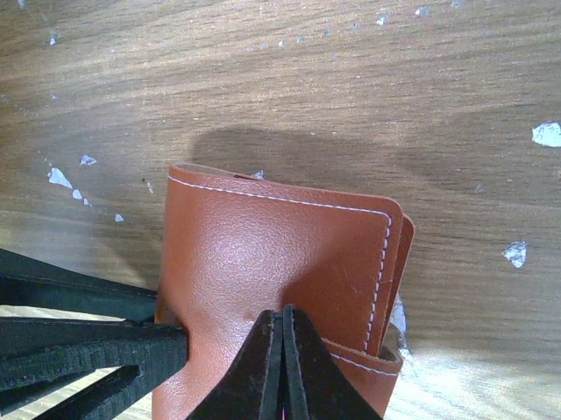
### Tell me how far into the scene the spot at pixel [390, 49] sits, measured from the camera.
9.3 cm.

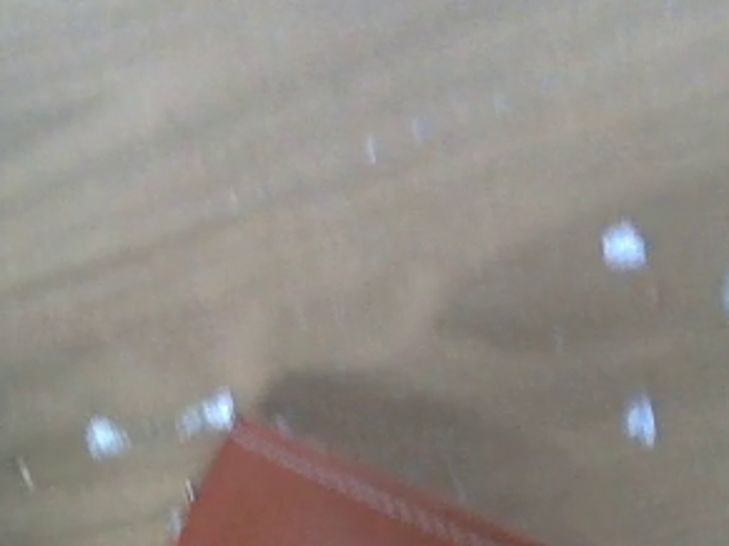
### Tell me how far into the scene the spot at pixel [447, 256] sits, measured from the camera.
18.4 cm.

